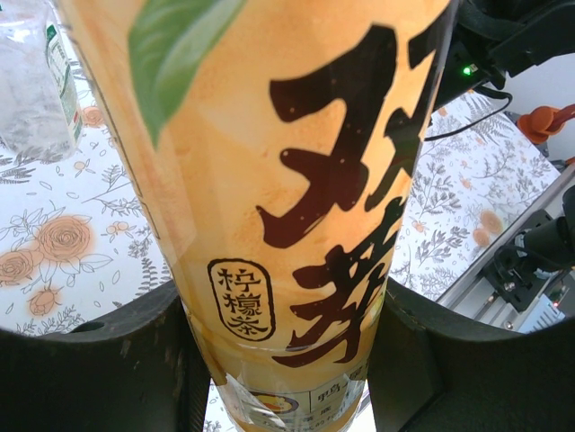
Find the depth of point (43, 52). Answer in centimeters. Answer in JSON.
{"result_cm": 24.8}
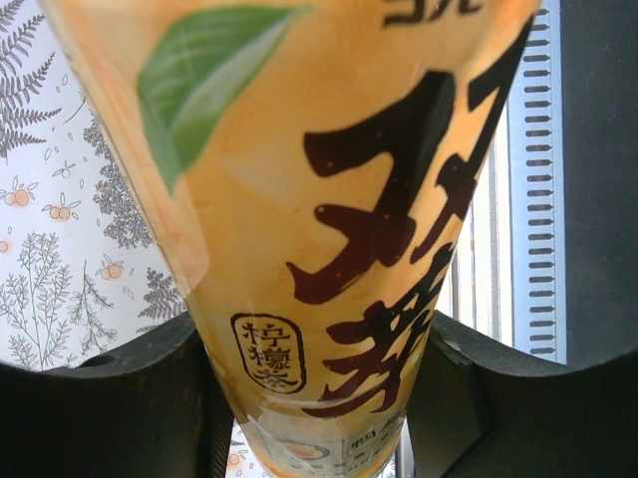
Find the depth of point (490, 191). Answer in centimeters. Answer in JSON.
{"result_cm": 29.5}
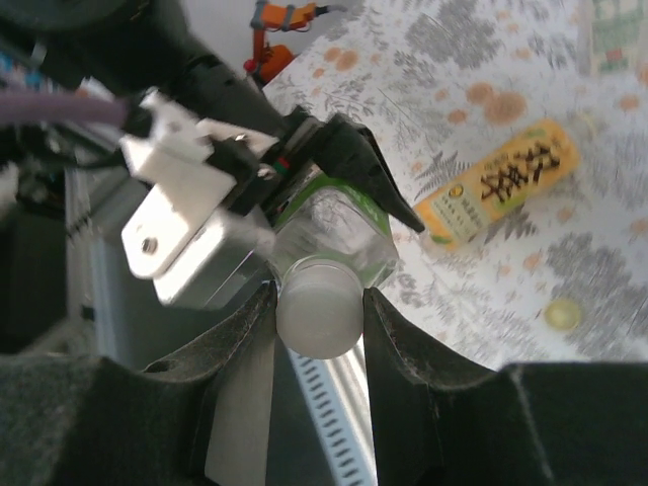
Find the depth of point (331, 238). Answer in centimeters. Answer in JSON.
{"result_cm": 17.8}
